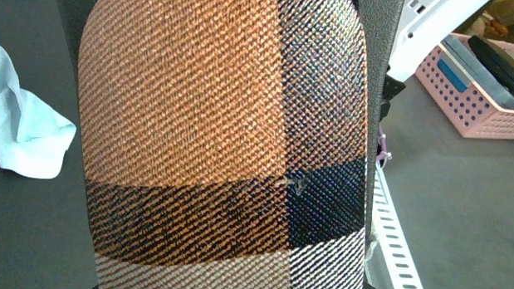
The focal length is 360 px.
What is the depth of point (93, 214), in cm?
7.4
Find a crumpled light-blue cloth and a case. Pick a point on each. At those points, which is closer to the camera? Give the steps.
Crumpled light-blue cloth: pixel (16, 113), depth ≈ 35.9 cm
Case: pixel (223, 100), depth ≈ 6.7 cm
Compare the depths: 6.7 < 35.9
Closer to the camera: case
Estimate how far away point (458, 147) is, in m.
0.600
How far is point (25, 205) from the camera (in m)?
0.312
